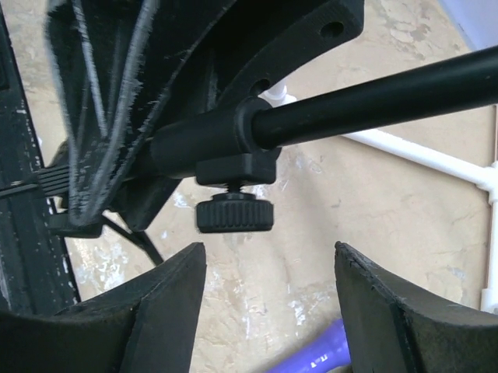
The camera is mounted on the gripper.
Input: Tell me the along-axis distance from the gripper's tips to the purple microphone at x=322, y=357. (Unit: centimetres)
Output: 3.7 centimeters
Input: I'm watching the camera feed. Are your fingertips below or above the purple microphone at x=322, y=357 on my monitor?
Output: above
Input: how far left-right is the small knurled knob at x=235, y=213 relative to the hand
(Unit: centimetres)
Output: left: 0.9 centimeters
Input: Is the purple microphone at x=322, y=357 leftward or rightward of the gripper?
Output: right
